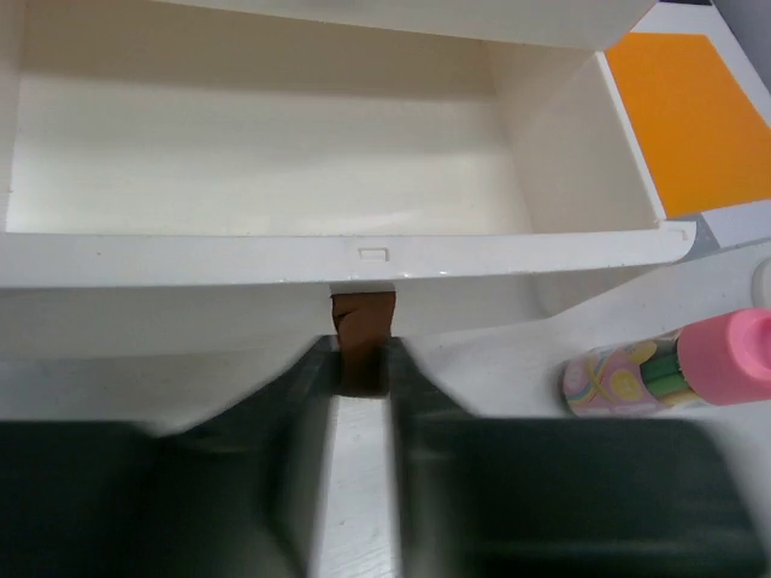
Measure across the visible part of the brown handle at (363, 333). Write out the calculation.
True size ~ 3.0 cm
Endpoints: (363, 293), (363, 396)
Apparent size = 396 - 293 = 103 px
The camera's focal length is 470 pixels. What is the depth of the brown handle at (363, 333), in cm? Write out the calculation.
Distance from the camera = focal length * true size / apparent size = 470 * 3.0 / 103 = 13.7 cm
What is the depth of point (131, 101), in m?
0.19
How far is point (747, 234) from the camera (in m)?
0.41
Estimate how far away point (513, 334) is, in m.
0.32
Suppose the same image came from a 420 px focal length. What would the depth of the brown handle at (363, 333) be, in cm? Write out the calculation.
Distance from the camera = focal length * true size / apparent size = 420 * 3.0 / 103 = 12.2 cm
